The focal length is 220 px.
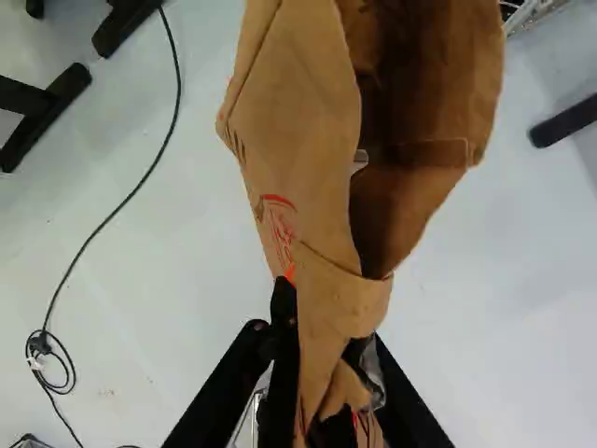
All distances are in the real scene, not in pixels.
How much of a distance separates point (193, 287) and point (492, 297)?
1.079m

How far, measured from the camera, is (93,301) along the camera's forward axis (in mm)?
951

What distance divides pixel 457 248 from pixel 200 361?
3.524ft

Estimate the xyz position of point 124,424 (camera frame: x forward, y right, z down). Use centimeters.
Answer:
(102.7, -87.6, 91.4)

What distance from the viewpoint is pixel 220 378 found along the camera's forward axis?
98 millimetres

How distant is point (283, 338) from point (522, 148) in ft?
3.004

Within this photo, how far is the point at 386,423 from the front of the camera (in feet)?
0.321

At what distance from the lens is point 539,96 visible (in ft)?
2.080

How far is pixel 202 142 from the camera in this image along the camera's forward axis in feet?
2.585

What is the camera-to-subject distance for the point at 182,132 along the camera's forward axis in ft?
2.598

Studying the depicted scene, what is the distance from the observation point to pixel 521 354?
2.470 feet

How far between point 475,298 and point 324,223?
0.900 m

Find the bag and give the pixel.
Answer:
(304, 139)

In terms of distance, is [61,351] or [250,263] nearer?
[250,263]

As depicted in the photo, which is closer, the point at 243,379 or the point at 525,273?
the point at 243,379

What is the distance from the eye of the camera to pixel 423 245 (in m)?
0.738

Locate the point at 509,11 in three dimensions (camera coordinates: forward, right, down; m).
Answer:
(0.495, 0.480, -0.526)

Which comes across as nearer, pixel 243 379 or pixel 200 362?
pixel 243 379
